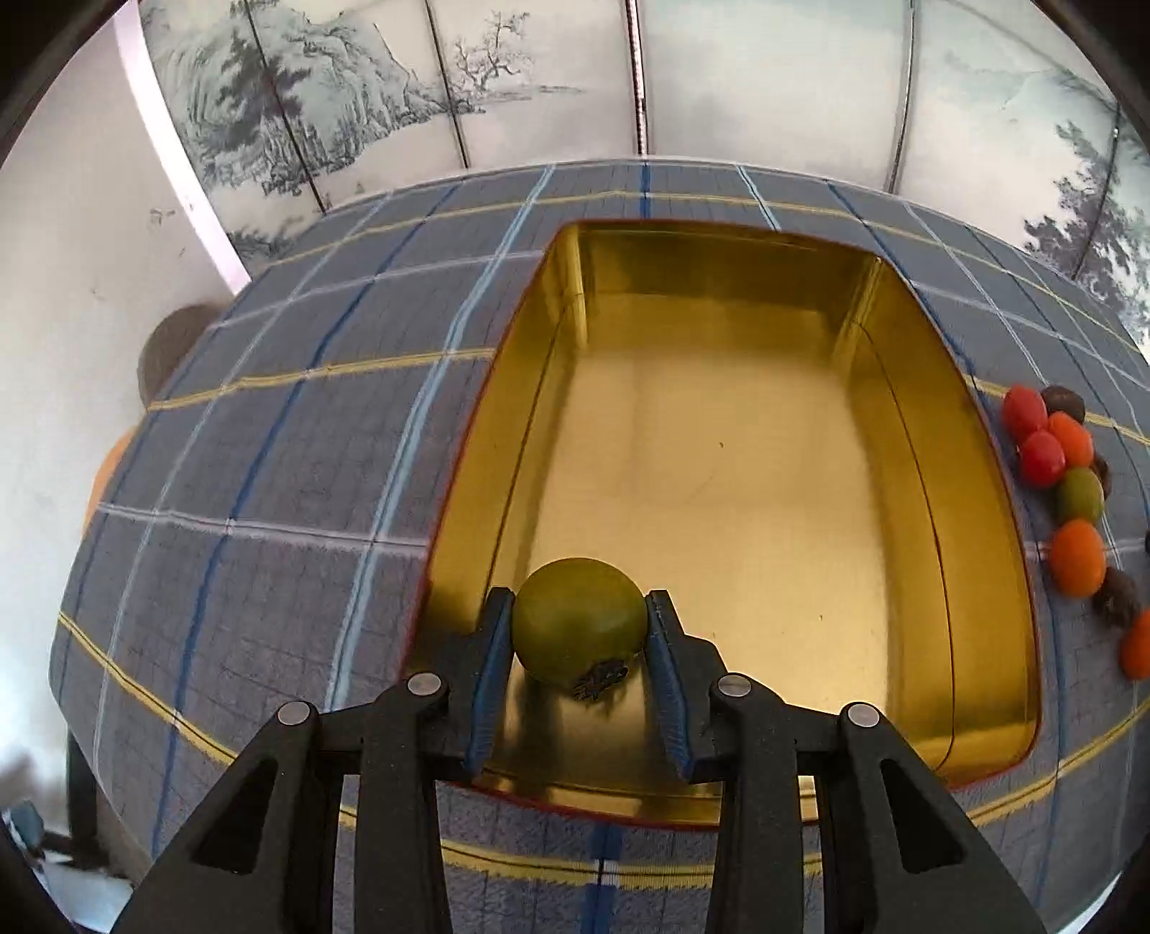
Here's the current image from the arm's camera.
Question: Would the round green fruit at [578, 619] go between two walls 1 centimeter apart?
Answer: No

Question: how far away is the round green fruit at [578, 619] from the camera in this shot
[centimeters]
Answer: Roughly 10.4 centimeters

Question: Find the real distance, not the image one, between the gold-lined rectangular tin at [927, 402] and the round green fruit at [578, 619]. [centimeters]
Answer: Roughly 16.8 centimeters

